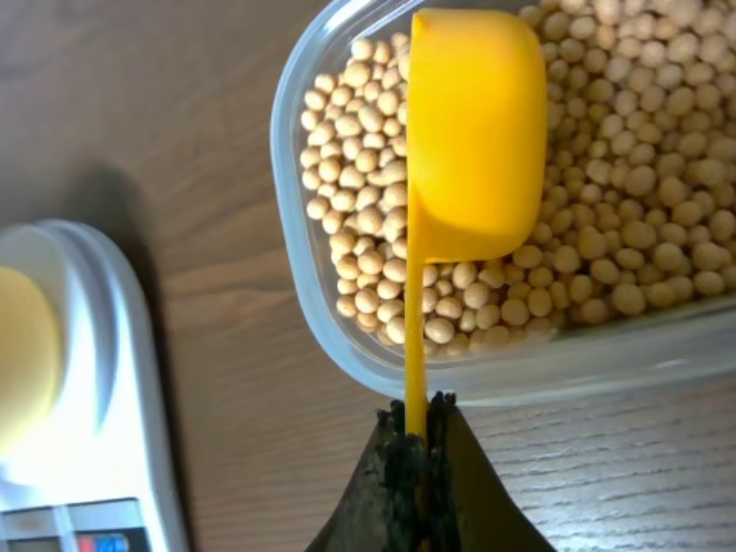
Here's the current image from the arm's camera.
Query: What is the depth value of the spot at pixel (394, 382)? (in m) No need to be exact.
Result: 0.13 metres
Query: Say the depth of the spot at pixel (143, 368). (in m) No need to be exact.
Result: 0.26 metres
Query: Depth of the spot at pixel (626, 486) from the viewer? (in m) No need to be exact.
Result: 0.16 metres
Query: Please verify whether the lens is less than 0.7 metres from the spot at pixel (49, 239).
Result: yes
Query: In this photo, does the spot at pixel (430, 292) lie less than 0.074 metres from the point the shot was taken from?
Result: no
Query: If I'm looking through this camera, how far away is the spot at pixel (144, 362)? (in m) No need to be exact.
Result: 0.27 metres
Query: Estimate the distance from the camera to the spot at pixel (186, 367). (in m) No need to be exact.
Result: 0.27 metres
